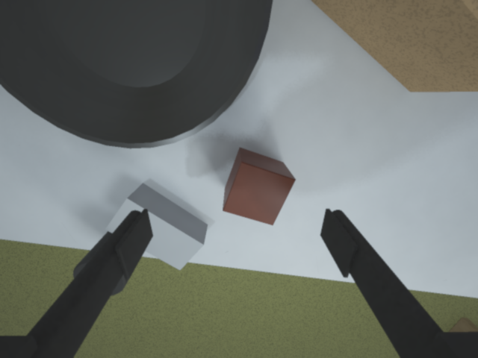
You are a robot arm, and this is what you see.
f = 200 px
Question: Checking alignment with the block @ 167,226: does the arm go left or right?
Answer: Going by the photo, left.

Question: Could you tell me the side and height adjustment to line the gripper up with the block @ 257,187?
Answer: Jog 1.2 cm right and 0.7 cm up.

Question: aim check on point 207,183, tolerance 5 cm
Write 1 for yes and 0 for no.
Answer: 1

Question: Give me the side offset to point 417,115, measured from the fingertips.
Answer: That's 12.2 cm right.

